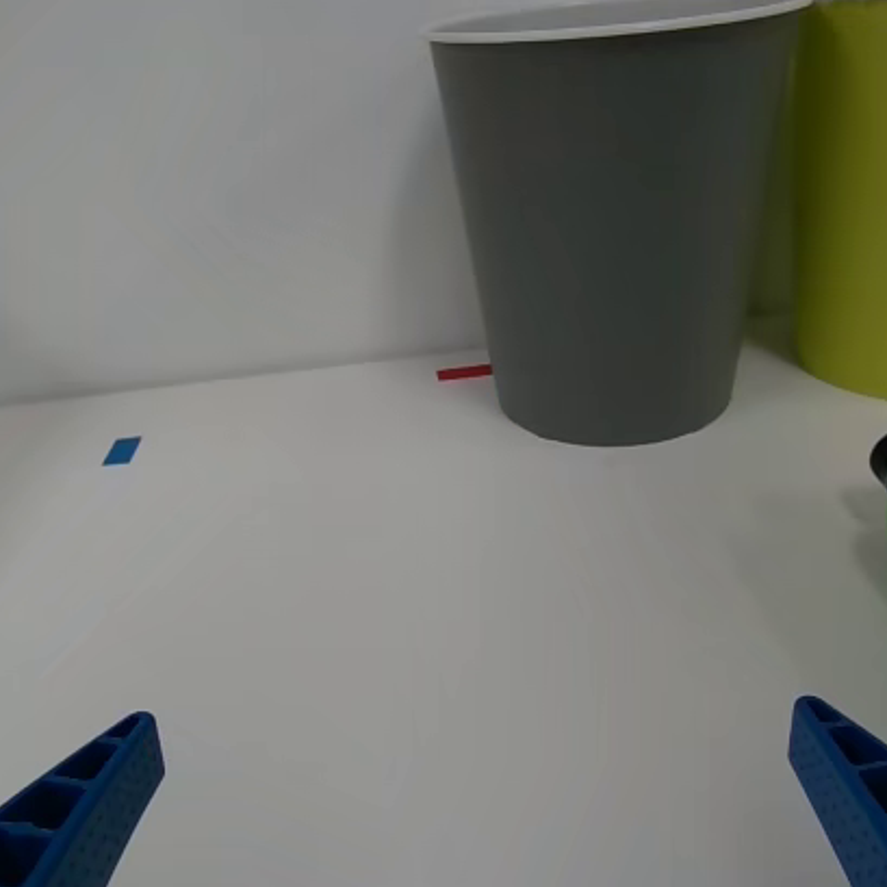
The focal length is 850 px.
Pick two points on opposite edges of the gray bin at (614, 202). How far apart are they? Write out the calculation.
Physical size: about 28.5 cm
Edge pixels: (616, 2), (647, 441)
Size in the image = sqrt((647 - 616)^2 + (441 - 2)^2) = 440 px
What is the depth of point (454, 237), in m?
0.62
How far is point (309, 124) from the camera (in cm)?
57.2
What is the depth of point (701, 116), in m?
0.40
